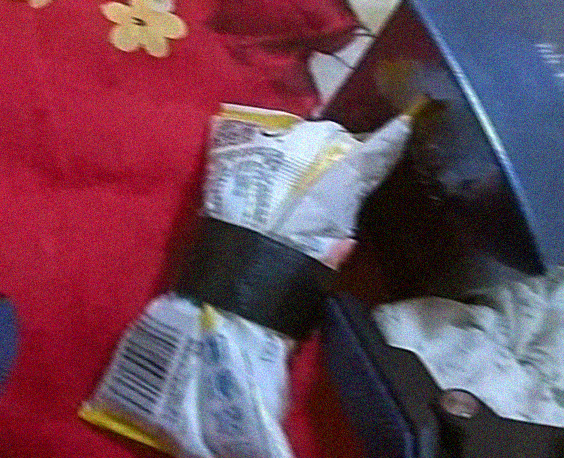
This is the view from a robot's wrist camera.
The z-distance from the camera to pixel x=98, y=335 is 12.9 cm.
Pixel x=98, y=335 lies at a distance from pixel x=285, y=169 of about 6.5 cm.
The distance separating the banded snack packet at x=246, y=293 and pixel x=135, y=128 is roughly 5.9 cm.
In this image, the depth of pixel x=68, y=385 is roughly 12.5 cm.
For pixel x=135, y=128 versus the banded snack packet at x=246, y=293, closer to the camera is the banded snack packet at x=246, y=293.
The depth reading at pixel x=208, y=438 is 11.2 cm.
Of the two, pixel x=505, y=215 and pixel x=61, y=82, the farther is pixel x=61, y=82.
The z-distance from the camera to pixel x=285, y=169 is 12.4 cm.
